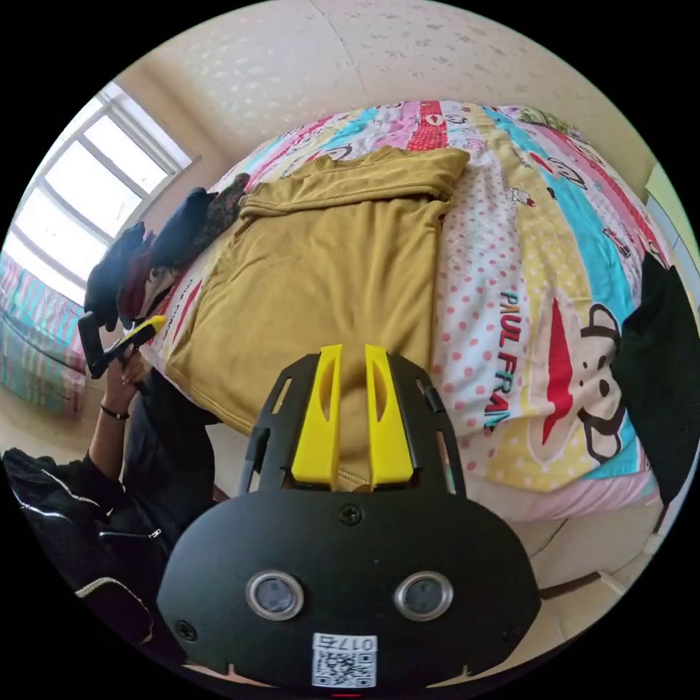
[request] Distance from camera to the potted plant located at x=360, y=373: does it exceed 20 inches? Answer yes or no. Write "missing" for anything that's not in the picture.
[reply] missing
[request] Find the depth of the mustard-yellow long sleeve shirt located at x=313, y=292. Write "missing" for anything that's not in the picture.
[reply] Roughly 10.3 inches.
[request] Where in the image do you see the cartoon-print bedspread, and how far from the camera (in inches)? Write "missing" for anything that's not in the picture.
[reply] x=525, y=292, 6.8 inches
